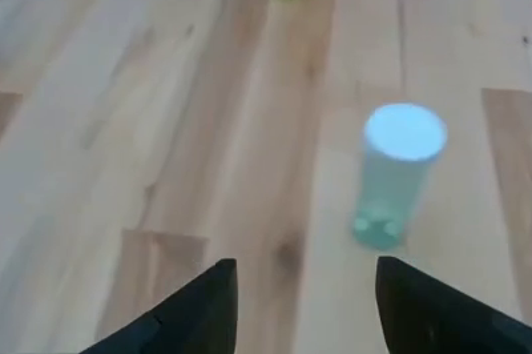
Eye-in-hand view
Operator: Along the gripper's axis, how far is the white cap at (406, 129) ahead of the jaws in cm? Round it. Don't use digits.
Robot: six centimetres
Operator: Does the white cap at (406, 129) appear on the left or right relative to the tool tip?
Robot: right
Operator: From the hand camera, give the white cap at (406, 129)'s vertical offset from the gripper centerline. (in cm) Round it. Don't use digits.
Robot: up by three centimetres
